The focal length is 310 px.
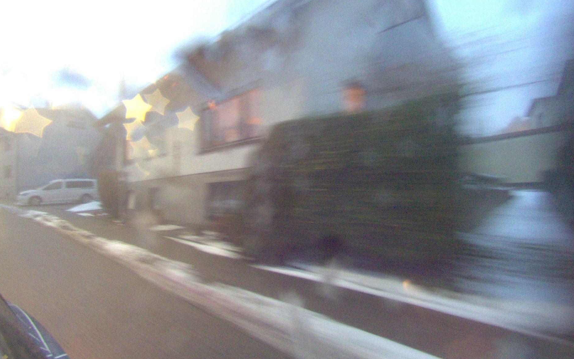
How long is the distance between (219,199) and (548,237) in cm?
761

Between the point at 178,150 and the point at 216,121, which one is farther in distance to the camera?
the point at 178,150

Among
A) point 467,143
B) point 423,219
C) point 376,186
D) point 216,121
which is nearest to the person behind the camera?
point 467,143

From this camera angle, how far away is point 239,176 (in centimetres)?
808

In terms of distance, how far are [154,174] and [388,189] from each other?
10.2 m

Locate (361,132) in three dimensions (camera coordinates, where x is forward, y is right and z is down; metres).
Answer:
(4.17, 1.01, -0.62)

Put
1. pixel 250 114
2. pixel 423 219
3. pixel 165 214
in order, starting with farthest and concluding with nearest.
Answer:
pixel 165 214 → pixel 250 114 → pixel 423 219

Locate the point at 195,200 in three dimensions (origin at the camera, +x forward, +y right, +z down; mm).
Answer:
(9619, -2872, 643)

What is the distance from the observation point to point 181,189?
10.3 metres

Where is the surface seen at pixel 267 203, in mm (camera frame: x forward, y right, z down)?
(5047, -318, 388)

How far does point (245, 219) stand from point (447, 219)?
200 inches

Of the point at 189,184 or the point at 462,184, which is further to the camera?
the point at 189,184

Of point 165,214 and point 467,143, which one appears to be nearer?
point 467,143

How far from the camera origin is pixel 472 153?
3312mm

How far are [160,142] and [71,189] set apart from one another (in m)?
15.0

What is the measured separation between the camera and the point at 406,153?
3.71 meters

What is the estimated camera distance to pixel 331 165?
441cm

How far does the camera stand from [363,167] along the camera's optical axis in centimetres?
414

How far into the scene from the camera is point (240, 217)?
26.5 feet

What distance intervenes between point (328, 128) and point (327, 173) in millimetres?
655

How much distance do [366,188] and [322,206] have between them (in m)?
0.72

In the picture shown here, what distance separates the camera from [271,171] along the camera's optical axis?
203 inches

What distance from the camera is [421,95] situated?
3738mm
